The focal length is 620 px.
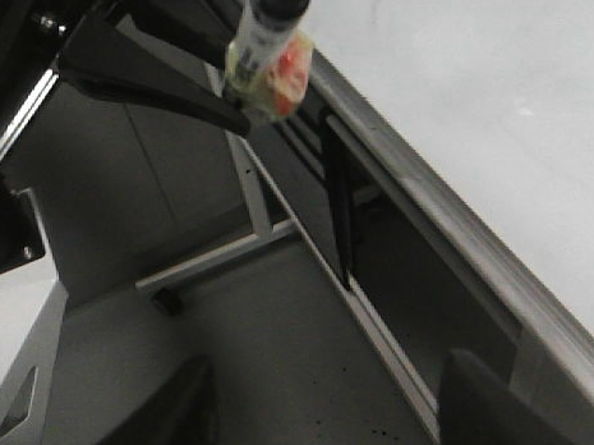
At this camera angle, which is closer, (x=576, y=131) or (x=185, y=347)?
(x=576, y=131)

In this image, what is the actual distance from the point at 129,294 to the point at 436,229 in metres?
1.203

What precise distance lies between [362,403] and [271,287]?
346mm

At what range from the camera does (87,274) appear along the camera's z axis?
137.0 cm

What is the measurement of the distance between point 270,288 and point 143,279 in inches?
11.10

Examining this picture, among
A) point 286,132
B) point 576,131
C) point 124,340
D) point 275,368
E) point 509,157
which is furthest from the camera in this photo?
point 124,340

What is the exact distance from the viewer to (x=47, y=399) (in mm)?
511

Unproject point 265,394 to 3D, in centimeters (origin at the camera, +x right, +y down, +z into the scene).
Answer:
(-6.2, 33.6, 122.6)

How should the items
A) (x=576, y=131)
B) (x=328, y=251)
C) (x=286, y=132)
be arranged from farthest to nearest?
(x=328, y=251)
(x=286, y=132)
(x=576, y=131)

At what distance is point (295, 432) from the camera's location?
1.162 metres

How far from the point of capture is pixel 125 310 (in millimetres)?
1417

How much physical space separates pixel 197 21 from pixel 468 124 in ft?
0.527

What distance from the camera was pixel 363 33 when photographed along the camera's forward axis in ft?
1.340

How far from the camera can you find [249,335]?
4.341ft

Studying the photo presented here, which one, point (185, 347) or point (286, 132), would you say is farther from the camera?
point (185, 347)

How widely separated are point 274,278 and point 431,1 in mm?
1089

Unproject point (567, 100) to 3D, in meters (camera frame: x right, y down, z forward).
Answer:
(0.126, -0.057, 0.287)

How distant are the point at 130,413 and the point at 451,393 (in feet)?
0.190

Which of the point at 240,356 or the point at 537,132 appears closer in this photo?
the point at 537,132

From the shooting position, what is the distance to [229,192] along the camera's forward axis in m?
1.345

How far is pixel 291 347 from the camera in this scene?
1.287 meters

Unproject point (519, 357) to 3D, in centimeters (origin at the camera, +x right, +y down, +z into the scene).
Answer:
(10.8, 6.5, 29.7)

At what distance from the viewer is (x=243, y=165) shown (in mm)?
1250
